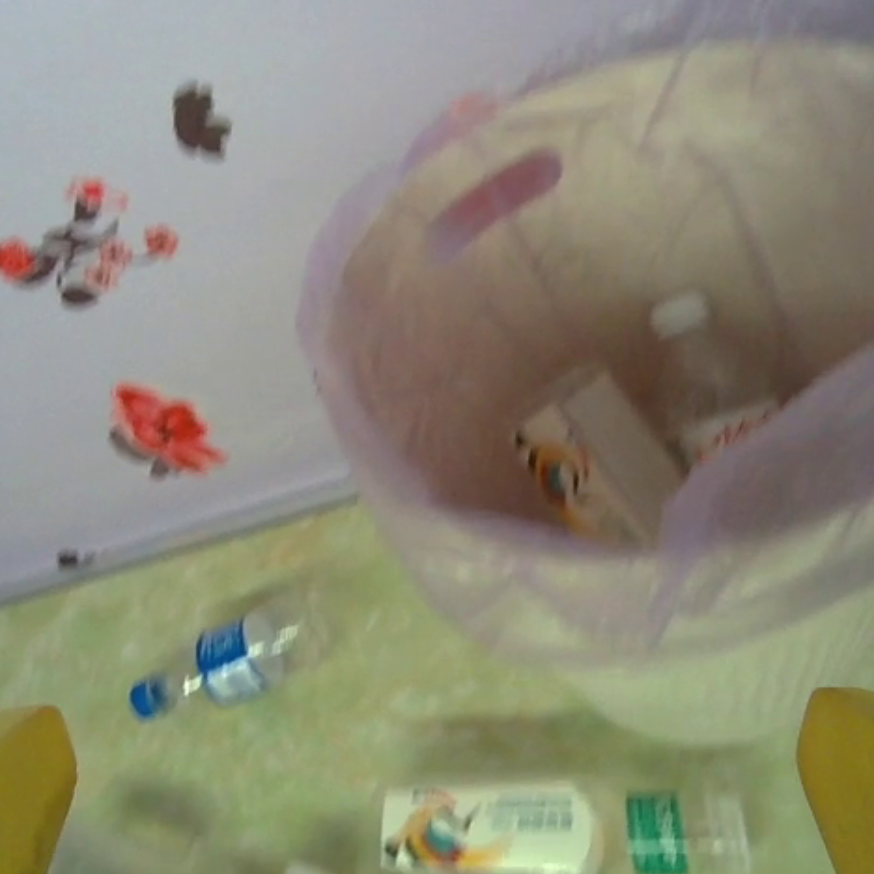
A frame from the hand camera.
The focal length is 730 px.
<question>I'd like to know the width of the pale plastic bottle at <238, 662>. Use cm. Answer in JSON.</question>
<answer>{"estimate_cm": 5.8}</answer>
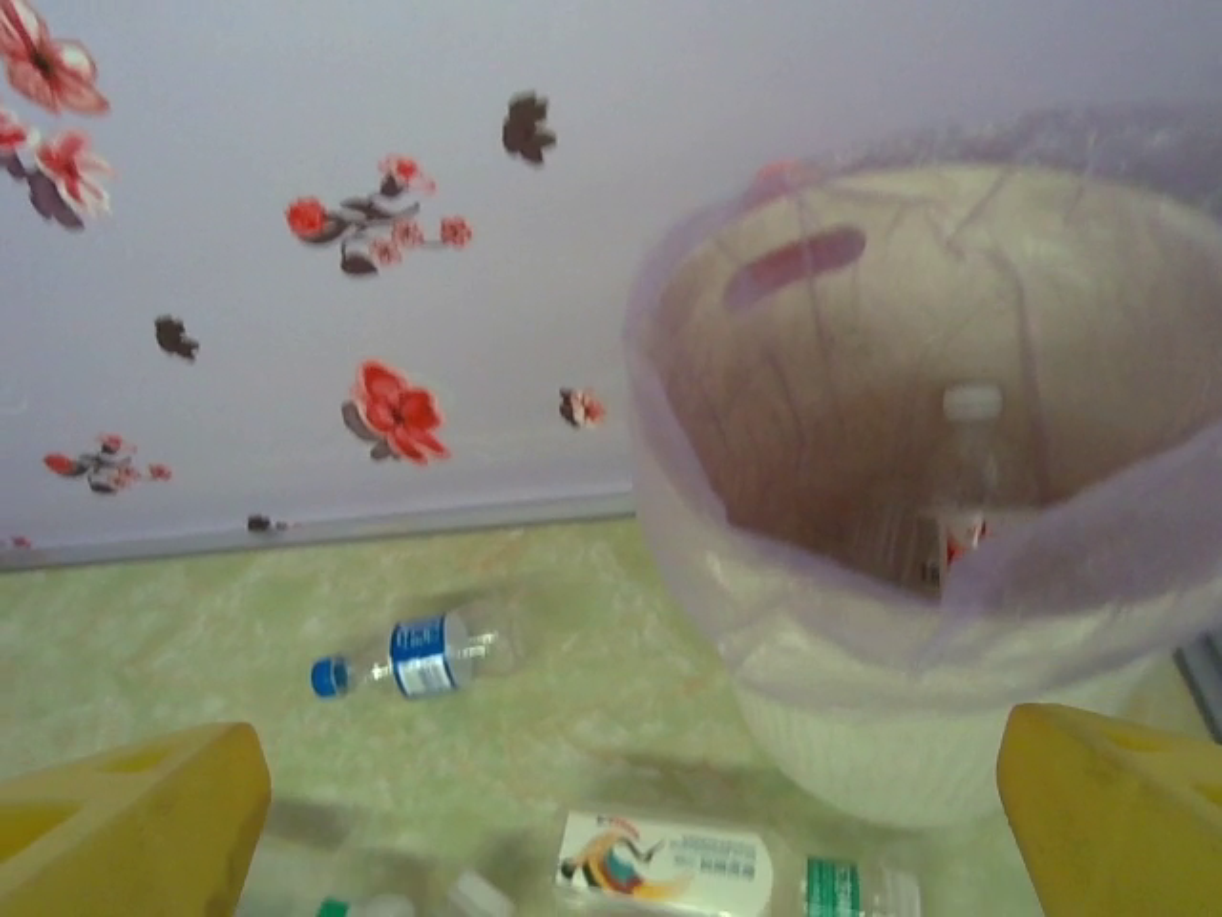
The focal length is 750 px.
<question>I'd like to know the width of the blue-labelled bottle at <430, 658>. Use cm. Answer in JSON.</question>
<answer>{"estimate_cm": 5.6}</answer>
